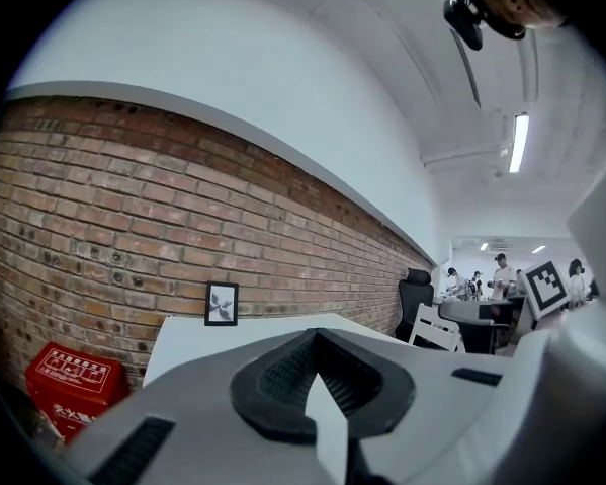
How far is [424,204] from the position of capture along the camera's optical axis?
1.64 m

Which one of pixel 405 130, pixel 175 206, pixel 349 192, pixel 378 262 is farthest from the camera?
pixel 405 130

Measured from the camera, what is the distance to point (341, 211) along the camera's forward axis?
2.884 ft

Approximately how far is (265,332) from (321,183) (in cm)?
74.2

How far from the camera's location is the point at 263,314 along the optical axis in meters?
0.60

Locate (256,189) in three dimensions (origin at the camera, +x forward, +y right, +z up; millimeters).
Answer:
(594, -189, 214)

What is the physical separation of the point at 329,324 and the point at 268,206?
595 mm

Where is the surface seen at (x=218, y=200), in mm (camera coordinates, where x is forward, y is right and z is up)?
(512, -308, 152)

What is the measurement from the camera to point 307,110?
0.56 metres

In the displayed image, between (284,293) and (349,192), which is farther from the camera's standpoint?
(349,192)

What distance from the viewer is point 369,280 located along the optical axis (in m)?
1.06

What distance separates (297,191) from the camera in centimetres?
70.7

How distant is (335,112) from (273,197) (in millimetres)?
583

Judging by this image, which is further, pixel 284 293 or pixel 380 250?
pixel 380 250

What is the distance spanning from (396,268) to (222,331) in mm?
1514

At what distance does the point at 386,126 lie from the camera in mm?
1060

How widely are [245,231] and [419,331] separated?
50.01 inches

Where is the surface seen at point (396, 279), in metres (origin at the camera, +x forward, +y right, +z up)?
(1.361, 0.941, -0.376)

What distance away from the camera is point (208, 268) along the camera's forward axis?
0.49m

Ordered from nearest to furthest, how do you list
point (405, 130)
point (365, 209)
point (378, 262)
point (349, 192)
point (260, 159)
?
1. point (260, 159)
2. point (349, 192)
3. point (365, 209)
4. point (378, 262)
5. point (405, 130)

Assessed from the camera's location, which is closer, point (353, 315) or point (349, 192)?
point (349, 192)

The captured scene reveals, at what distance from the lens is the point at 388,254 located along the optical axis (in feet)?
4.10

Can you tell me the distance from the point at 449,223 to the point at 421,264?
5.552 ft
